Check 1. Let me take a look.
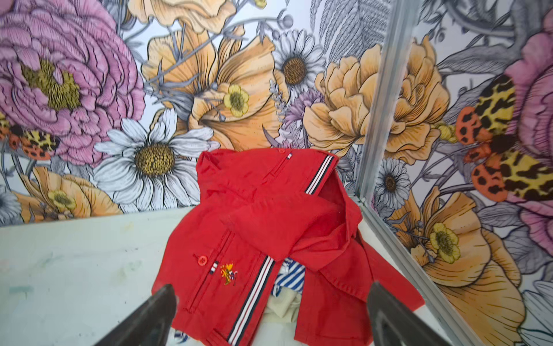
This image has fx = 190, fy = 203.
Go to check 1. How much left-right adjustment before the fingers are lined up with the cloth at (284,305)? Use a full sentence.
Measured left/right from the fingertips, the cloth at (284,305) sits 0.020 meters right.
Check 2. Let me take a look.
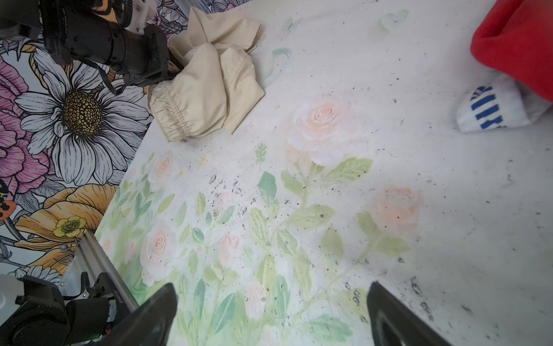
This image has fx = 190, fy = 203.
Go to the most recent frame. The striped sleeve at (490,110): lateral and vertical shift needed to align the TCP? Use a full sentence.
For a straight-on approach to the striped sleeve at (490,110), shift the end effector 0.192 meters right and 0.064 meters up.
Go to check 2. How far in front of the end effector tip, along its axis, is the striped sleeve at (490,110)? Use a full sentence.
The forward distance from the fingertips along the tool axis to the striped sleeve at (490,110) is 0.112 meters.
